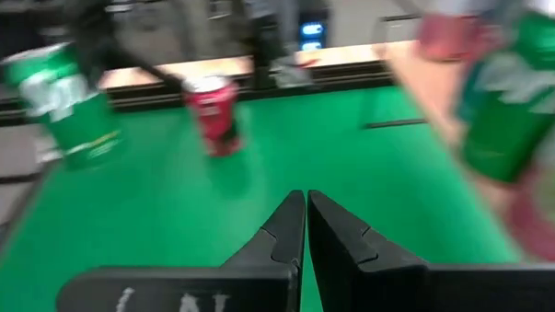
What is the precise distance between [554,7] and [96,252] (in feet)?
1.550

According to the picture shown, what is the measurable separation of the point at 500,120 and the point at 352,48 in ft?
1.840

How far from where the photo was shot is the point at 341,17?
2.926 m

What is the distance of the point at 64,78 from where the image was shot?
0.889ft

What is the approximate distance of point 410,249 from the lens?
13.60 inches

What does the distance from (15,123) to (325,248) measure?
0.724 meters

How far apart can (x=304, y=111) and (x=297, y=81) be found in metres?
0.073

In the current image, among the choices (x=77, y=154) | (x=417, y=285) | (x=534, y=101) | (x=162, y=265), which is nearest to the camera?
(x=417, y=285)

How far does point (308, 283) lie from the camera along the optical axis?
0.328 meters

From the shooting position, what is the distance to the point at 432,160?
0.438m

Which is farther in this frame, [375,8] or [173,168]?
[375,8]

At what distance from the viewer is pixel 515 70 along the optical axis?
17.3 centimetres

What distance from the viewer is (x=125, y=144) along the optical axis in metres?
0.514

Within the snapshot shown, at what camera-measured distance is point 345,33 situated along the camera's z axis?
2652 millimetres

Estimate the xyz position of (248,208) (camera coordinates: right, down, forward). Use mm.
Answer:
(-39, 70, 402)

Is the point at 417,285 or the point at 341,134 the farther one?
the point at 341,134

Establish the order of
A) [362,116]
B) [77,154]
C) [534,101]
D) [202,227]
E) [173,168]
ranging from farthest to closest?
[362,116], [173,168], [202,227], [77,154], [534,101]

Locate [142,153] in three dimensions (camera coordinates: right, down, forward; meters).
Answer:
(-0.222, -0.005, 0.493)

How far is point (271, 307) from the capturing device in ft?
0.122

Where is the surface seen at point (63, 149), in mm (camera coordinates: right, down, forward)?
(-215, -6, 302)

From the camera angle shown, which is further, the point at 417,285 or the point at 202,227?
the point at 202,227

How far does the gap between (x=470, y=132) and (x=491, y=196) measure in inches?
1.94

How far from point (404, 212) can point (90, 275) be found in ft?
1.301
